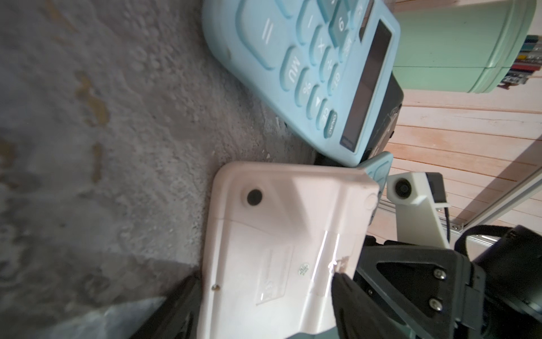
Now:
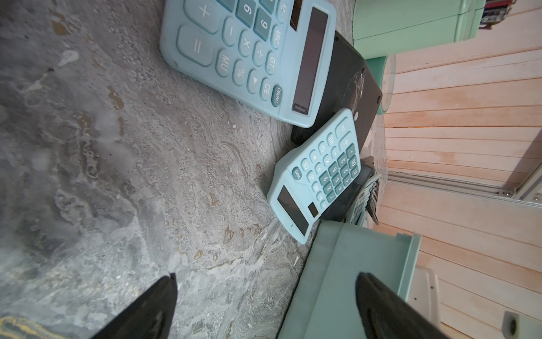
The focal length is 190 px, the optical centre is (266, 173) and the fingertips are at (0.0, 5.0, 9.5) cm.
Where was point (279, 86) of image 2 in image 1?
[335, 113]
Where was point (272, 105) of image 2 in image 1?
[323, 137]
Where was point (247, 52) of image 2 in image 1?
[318, 58]
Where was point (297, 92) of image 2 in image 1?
[348, 122]
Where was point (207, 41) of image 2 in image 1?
[280, 28]
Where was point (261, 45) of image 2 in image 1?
[332, 53]
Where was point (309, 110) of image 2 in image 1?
[356, 147]
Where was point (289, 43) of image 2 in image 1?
[353, 58]
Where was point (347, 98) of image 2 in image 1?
[379, 134]
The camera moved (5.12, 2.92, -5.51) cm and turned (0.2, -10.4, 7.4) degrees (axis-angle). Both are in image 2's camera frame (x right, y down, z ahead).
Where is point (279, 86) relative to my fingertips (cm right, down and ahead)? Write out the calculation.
Match in image 1: (335, 113)
Lens distortion: small
With the camera's turn undone = (335, 113) rotated by (-0.2, 10.4, -7.4) degrees = (368, 97)
Shift in x = 368 - 279 = 89 px
Pixels from centre = 368 - 266 = 102 px
Depth = (focal length · move right - pixels from centre · move ahead) / shift = (190 · 5.12 - 102 · (-5.51)) / 89 = (972.8 - (-562.02)) / 89 = 1534.82 / 89 = 17.2 cm
Right of the camera ≈ 1.2 cm
Down from the camera ≈ -7.4 cm
From the fingertips = (right, down, depth) - fingertips = (1.2, -7.4, 17.2) - (0.0, 5.0, 9.5) = (1.2, -12.4, 7.7) cm
Between the fingers? no
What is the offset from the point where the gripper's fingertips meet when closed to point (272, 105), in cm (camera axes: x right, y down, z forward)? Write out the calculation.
Match in image 1: (323, 137)
Lens distortion: small
With the camera's turn undone = (323, 137) rotated by (-0.2, 10.4, -7.4) degrees = (357, 125)
Shift in x = 357 - 272 = 85 px
Pixels from centre = 357 - 266 = 91 px
Depth = (focal length · move right - pixels from centre · move ahead) / shift = (190 · 5.12 - 91 · (-5.51)) / 85 = (972.8 - (-501.41)) / 85 = 1474.21 / 85 = 17.3 cm
Right of the camera ≈ 0.6 cm
Down from the camera ≈ -5.8 cm
From the fingertips = (right, down, depth) - fingertips = (0.6, -5.8, 17.3) - (0.0, 5.0, 9.5) = (0.6, -10.8, 7.8) cm
Between the fingers? no
